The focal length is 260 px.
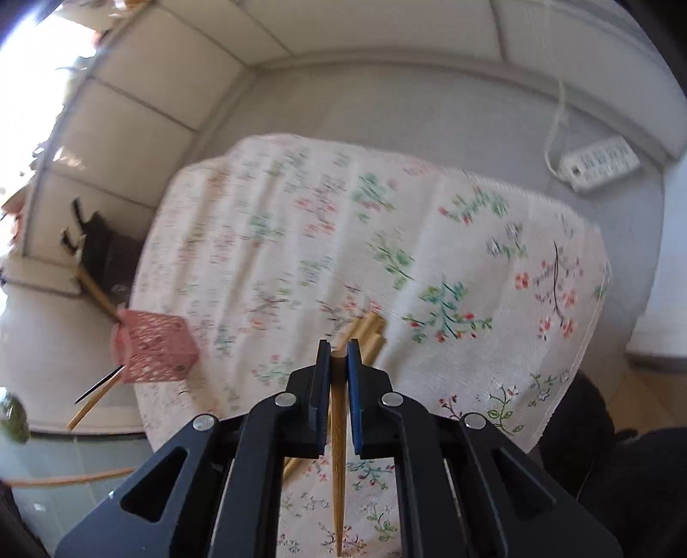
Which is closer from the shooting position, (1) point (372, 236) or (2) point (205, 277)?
(1) point (372, 236)

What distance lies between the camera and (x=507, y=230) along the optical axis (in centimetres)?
14.6

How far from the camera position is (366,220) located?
0.663 ft

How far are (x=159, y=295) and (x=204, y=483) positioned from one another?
425 millimetres

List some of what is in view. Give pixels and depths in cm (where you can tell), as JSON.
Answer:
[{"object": "white power strip", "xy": [598, 163]}, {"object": "cloth", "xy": [451, 241], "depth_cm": 16.6}, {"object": "pink perforated holder", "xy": [156, 347], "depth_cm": 24.7}]

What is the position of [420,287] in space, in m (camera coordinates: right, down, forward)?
(0.055, 0.003, 0.172)

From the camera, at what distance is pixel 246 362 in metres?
0.24

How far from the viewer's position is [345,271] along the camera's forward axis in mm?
205

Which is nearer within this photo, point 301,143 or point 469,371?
point 469,371

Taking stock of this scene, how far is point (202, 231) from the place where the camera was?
0.33 metres

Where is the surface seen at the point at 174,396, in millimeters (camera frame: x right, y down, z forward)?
(-249, 170, 316)

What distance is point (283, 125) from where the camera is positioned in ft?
2.38

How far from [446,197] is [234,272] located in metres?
0.22

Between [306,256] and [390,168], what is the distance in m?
0.10

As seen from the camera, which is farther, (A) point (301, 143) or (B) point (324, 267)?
(A) point (301, 143)

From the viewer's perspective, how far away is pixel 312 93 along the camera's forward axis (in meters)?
0.69

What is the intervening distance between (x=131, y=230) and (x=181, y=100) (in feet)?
2.05

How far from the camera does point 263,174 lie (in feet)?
0.92
